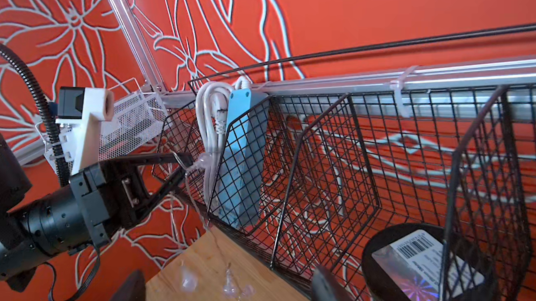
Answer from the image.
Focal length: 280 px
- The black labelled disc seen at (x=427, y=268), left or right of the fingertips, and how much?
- right: 0.143 m
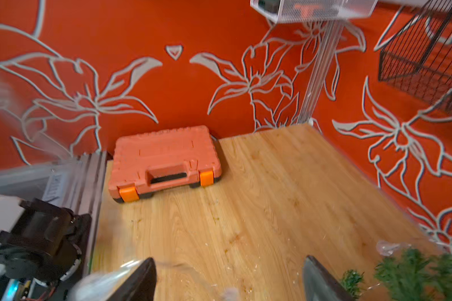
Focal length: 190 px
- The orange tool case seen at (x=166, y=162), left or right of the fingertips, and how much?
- left: 0.168 m
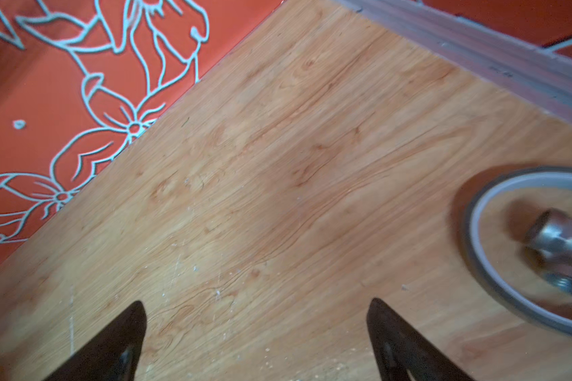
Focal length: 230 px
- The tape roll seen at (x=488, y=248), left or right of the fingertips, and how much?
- right: 0.155 m
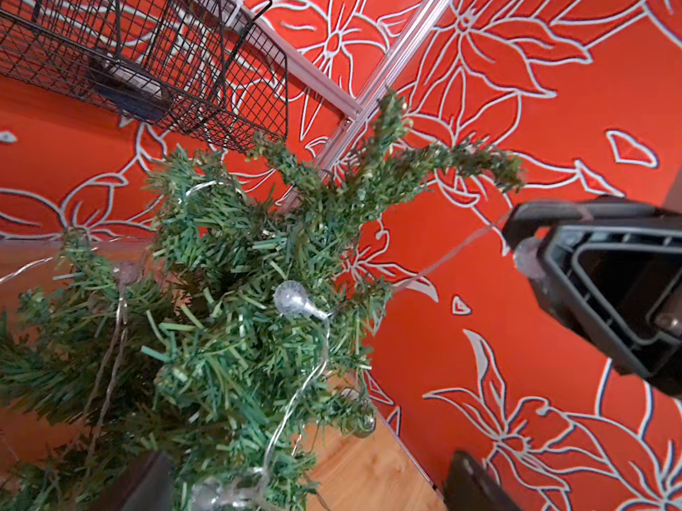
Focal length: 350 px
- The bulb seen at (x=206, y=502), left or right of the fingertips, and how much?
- left: 0.047 m
